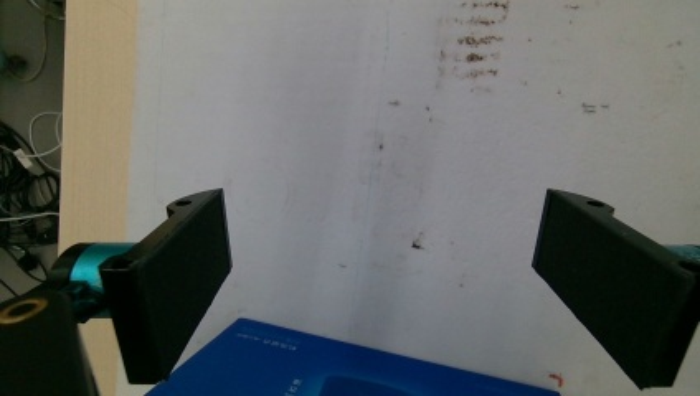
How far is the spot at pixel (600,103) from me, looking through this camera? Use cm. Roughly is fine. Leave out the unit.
23
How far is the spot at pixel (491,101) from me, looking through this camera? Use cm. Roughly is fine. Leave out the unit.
24
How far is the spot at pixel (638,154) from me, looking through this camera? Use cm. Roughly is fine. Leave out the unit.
23
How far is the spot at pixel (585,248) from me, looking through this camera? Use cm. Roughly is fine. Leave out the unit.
8
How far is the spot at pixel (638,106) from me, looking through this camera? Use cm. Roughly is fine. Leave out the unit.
23
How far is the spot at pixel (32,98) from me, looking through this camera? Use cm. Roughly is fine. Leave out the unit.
112
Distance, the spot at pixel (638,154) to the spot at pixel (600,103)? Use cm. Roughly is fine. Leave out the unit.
4
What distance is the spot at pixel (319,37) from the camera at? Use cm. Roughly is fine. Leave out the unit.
26
